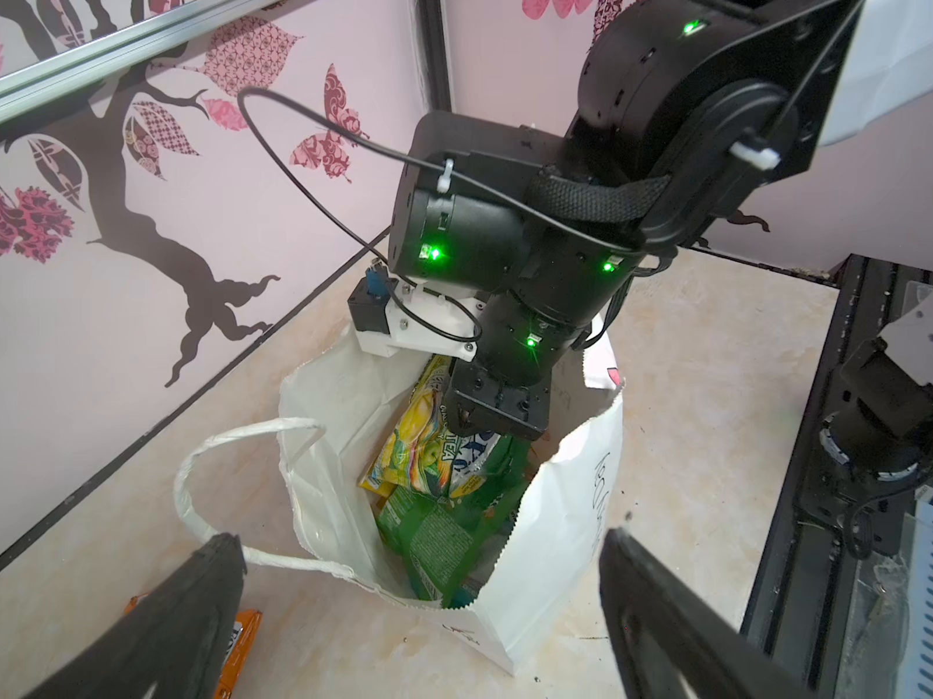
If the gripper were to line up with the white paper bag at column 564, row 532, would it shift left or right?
right
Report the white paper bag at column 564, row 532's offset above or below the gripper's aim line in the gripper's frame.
Down by 4.7in
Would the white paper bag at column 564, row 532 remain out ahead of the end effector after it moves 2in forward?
Yes
